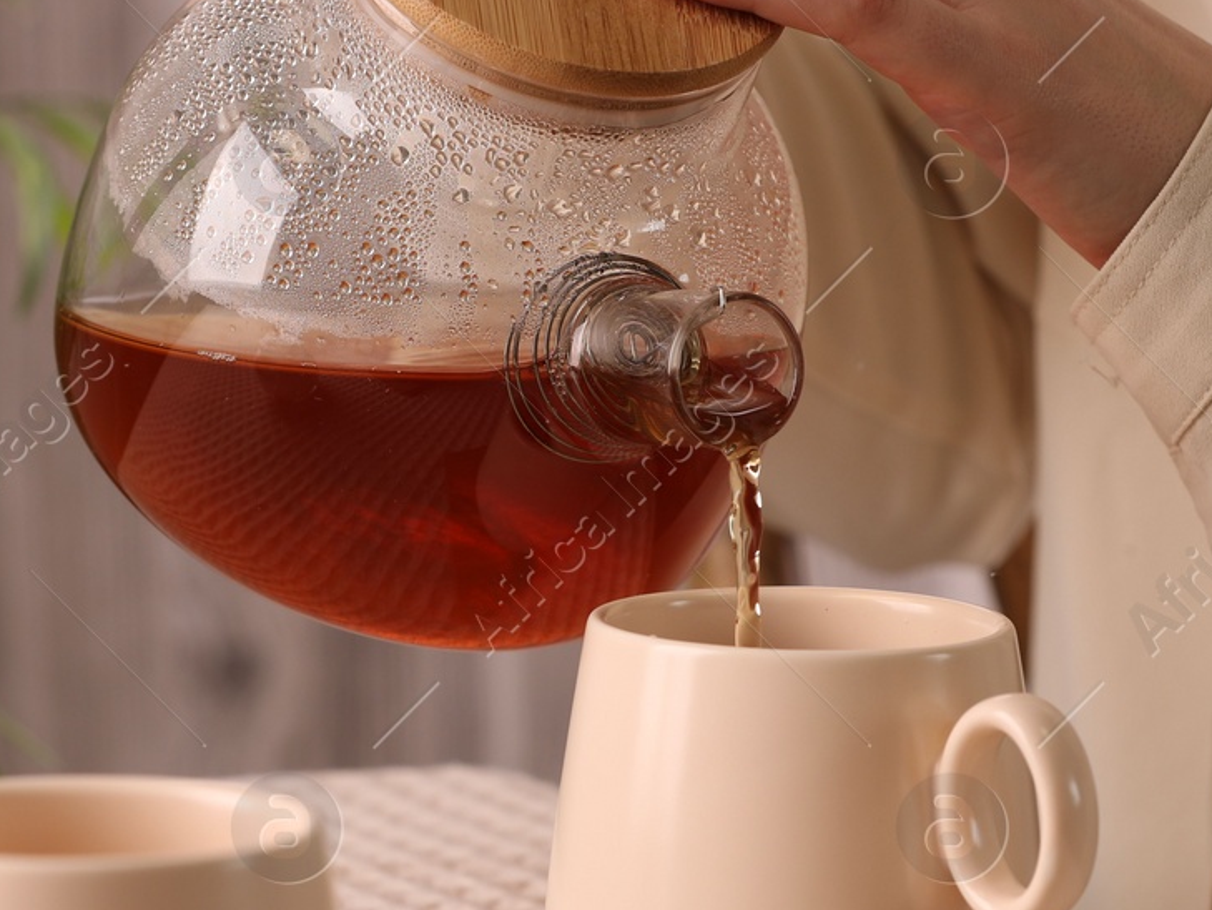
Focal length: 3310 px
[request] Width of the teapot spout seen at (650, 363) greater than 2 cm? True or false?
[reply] true
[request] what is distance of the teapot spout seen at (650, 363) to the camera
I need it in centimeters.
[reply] about 63.2 cm
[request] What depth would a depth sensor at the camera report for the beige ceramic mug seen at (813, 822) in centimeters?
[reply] about 62.9 cm
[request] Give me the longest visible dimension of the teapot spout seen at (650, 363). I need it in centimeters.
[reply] about 5.7 cm
